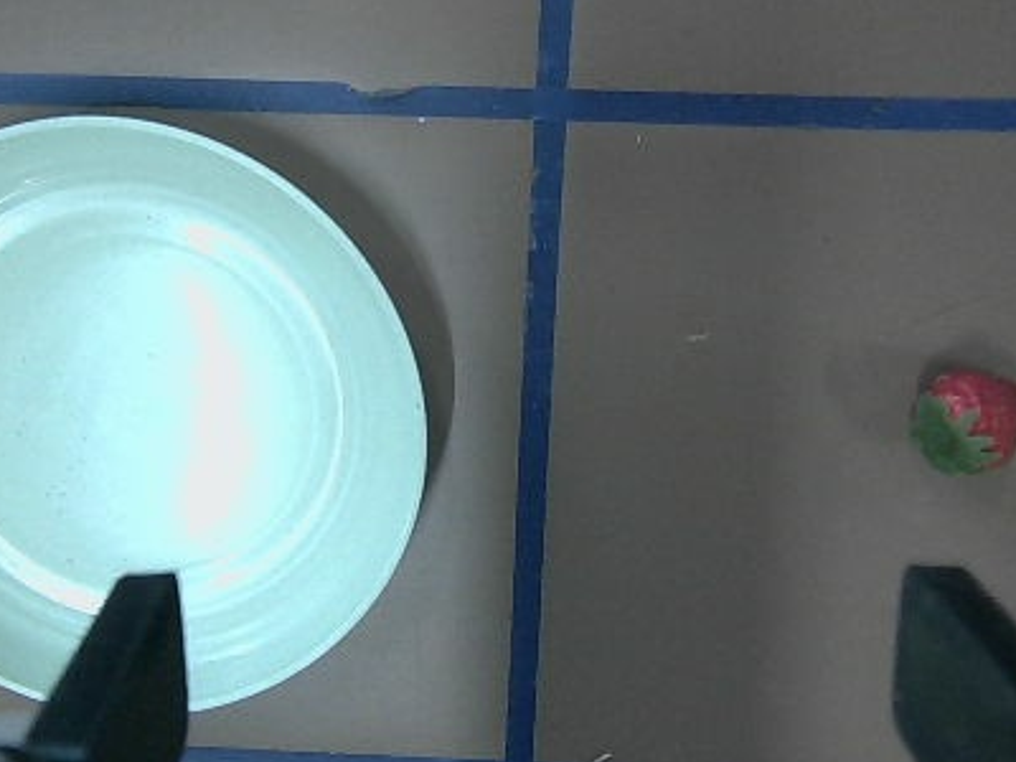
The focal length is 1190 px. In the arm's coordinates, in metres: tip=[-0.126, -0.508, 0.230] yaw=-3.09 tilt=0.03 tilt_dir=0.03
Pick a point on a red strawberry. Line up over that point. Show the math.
Red strawberry: at (971, 415)
Where the gripper would land: (524, 285)
Error right in the image: about 0.136 m
Error up in the image: about -0.036 m
Image right, in the arm's axes = (cos(yaw), sin(yaw)) = (cos(-3.09), sin(-3.09)) = (-0.999, -0.052)
Image up, in the arm's axes = (-sin(yaw), cos(yaw)) = (0.052, -0.999)
Move = error right * image right + error up * image up = 0.136 * (-0.999, -0.052) + (-0.036) * (0.052, -0.999) = (-0.138, 0.029) m
New position = tip + move = (-0.126, -0.508) + (-0.138, 0.029) = (-0.264, -0.479) m
Distance to move = sqrt((-0.138)^2 + 0.029^2) = 0.141 m
Lined up already (within 0.02 m)? 0.141 >= 0.02, so no
